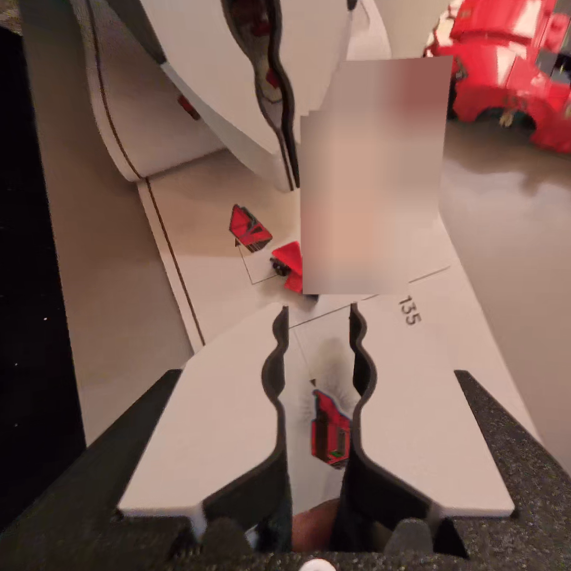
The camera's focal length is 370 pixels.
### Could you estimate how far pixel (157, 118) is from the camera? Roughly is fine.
Estimated at 17 centimeters.

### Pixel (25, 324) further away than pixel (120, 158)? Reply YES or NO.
YES

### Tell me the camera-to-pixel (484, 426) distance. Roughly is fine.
Depth: 7 centimeters.

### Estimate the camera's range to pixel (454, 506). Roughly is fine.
Looks like 6 centimeters.

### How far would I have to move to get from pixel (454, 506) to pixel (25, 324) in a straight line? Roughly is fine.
They're about 23 centimeters apart.

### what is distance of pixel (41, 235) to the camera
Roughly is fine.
It's 21 centimeters away.

